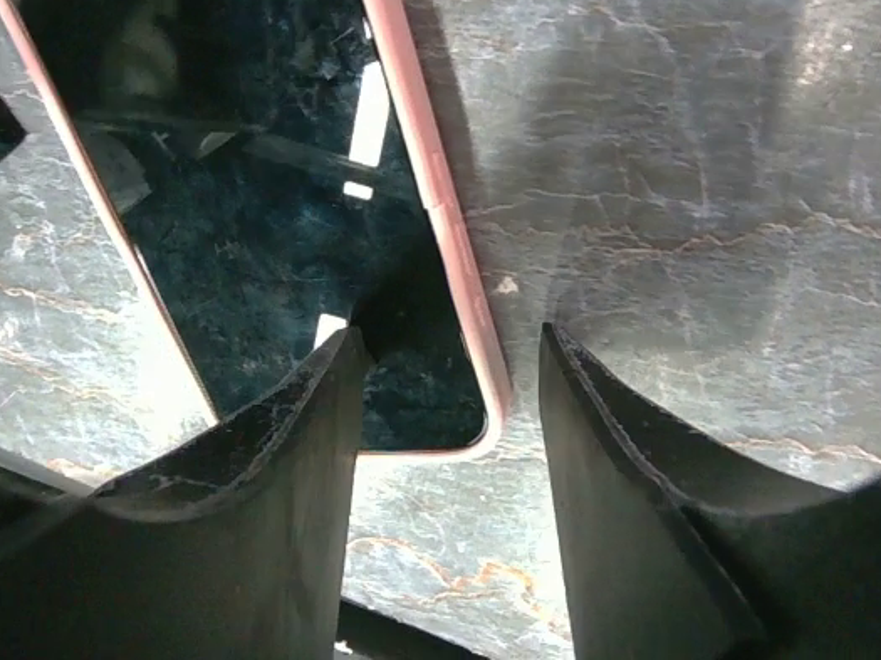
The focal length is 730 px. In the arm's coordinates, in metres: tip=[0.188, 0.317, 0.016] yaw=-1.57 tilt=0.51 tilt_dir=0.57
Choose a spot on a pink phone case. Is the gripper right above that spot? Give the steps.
Pink phone case: at (435, 193)
Where the gripper would land: (453, 337)
Gap right in the picture ≈ -0.003 m
Gap up in the picture ≈ 0.032 m
Picture right, in the arm's axes = (cos(yaw), sin(yaw)) = (cos(-1.57), sin(-1.57)) = (0.001, -1.000)
Picture up, in the arm's axes = (-sin(yaw), cos(yaw)) = (1.000, 0.001)
Move = gap right × picture right + gap up × picture up = -0.003 × (0.001, -1.000) + 0.032 × (1.000, 0.001) = (0.032, 0.003) m
New position = tip + move = (0.188, 0.317) + (0.032, 0.003) = (0.220, 0.320) m
Distance to move = √(0.032² + 0.003²) = 0.032 m
Lined up (within 0.02 m)? 0.032 ≥ 0.02, so no
